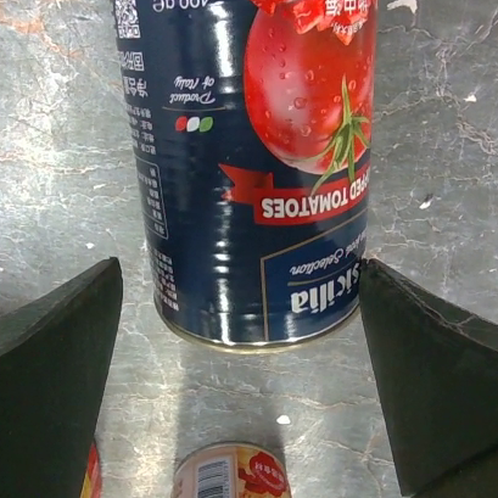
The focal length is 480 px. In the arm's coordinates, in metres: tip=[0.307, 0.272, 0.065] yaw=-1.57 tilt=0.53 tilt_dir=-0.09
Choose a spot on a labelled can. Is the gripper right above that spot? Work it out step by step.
Labelled can: pixel (246, 32)
Spot straight below the gripper: (238, 275)
Offset right in the image ≈ 0.000 m
Offset up in the image ≈ 0.071 m
Image right, in the arm's axes = (cos(yaw), sin(yaw)) = (cos(-1.57), sin(-1.57)) = (0.001, -1.000)
Image up, in the arm's axes = (-sin(yaw), cos(yaw)) = (1.000, 0.001)
Move = offset right * image right + offset up * image up = 0.000 * (0.001, -1.000) + 0.071 * (1.000, 0.001) = (0.071, 0.000) m
Target = tip + move = (0.307, 0.272) + (0.071, 0.000) = (0.378, 0.272) m
Distance to move = sqrt(0.071^2 + 0.000^2) = 0.071 m
Lined up (within 0.02 m)? 0.071 >= 0.02, so no
